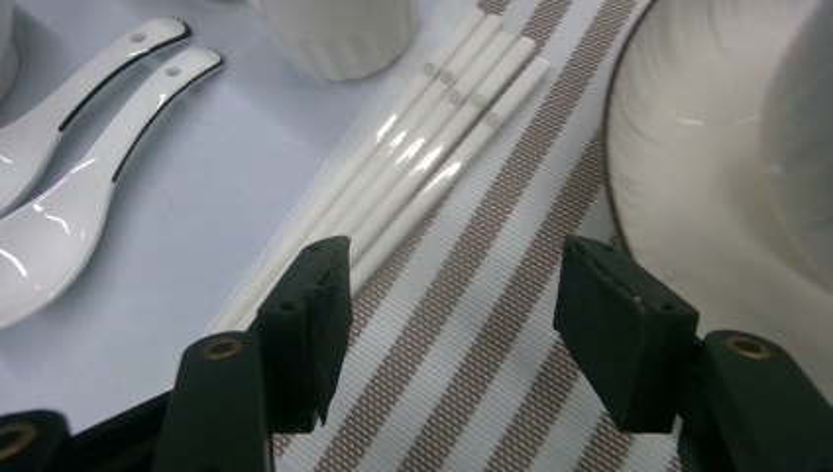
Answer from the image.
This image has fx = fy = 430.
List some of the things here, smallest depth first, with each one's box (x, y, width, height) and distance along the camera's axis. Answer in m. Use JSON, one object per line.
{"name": "striped placemat", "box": [275, 0, 405, 470], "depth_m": 0.141}
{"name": "white ceramic cup", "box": [251, 0, 167, 81], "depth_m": 0.148}
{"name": "white plate", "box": [607, 0, 226, 401], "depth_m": 0.149}
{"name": "white chopstick", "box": [212, 10, 273, 322], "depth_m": 0.149}
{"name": "white chopstick", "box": [342, 37, 192, 229], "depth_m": 0.153}
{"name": "white chopstick", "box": [328, 31, 187, 205], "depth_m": 0.154}
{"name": "white ceramic spoon", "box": [0, 49, 222, 277], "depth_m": 0.155}
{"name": "white chopstick", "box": [352, 57, 198, 236], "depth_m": 0.160}
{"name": "white chopstick", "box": [305, 16, 196, 228], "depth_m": 0.167}
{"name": "white ceramic spoon", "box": [0, 18, 191, 198], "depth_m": 0.168}

